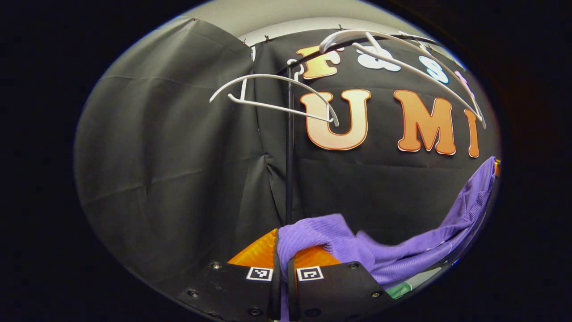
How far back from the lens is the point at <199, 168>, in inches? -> That's 18.4 in.
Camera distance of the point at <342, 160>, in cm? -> It's roughly 61.8 cm from the lens.
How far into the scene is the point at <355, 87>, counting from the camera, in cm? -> About 52.3 cm from the camera.
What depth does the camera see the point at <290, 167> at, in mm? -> Roughly 346 mm from the viewpoint.
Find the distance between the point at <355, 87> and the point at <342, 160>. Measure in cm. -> They're about 39.9 cm apart.
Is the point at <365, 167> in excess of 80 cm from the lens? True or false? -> false
